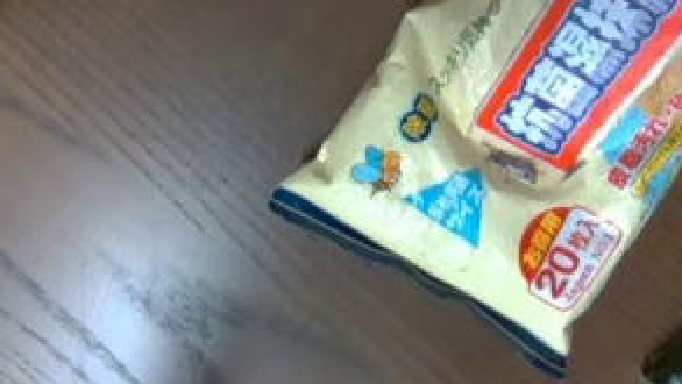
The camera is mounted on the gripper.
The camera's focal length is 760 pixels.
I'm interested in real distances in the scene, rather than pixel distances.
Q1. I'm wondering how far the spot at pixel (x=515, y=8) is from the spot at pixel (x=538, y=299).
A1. My estimate is 4.3 inches.

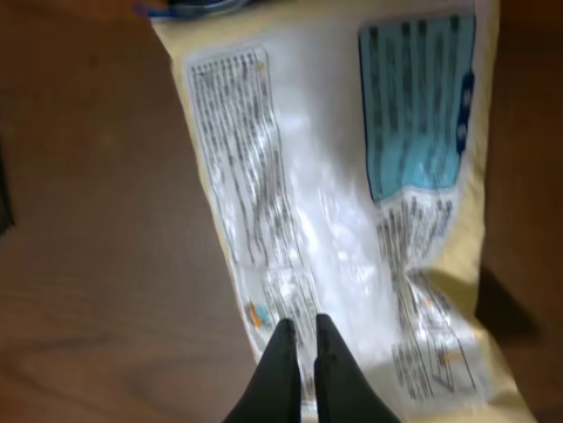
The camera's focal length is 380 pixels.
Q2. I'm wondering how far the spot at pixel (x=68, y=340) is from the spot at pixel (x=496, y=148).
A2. My estimate is 10.7 inches.

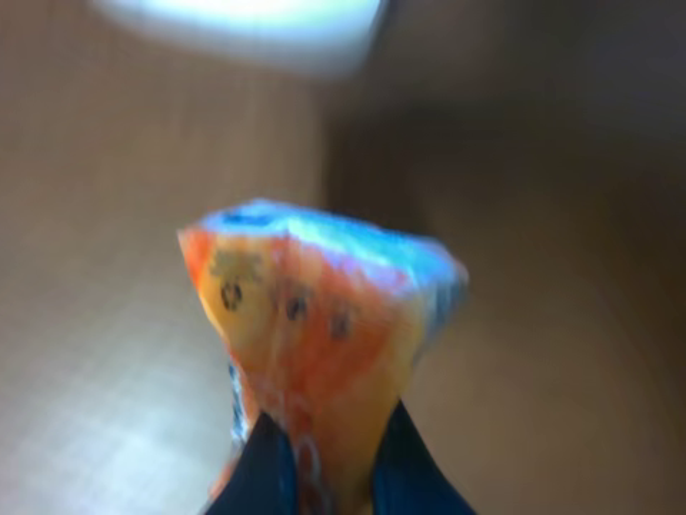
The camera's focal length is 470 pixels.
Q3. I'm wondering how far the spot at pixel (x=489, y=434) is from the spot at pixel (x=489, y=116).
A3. My estimate is 4.6 inches.

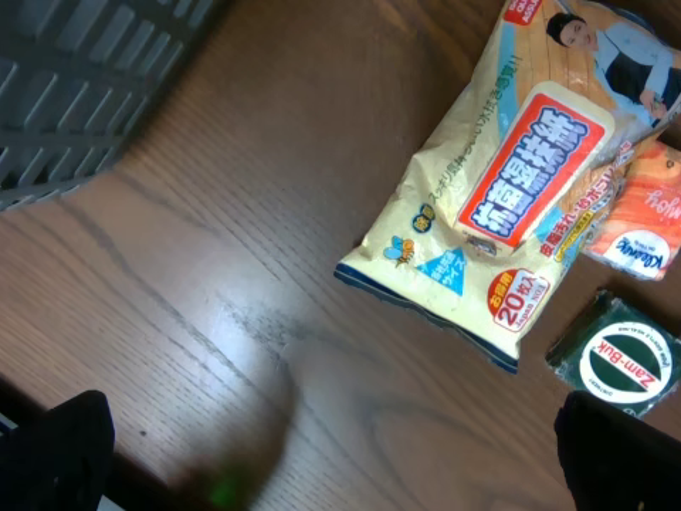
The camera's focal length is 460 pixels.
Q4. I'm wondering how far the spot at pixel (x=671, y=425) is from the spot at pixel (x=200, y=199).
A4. My estimate is 14.4 inches.

